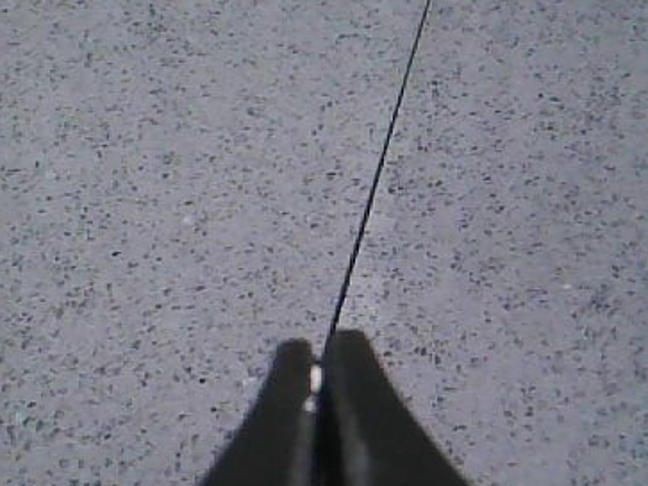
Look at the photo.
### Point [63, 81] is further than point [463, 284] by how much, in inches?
2.2 in

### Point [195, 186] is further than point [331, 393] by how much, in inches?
9.2 in

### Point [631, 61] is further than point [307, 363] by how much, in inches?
10.4 in

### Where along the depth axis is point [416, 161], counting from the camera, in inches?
13.3 in

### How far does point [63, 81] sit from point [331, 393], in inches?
11.8 in

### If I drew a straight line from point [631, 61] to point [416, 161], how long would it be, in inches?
4.3 in

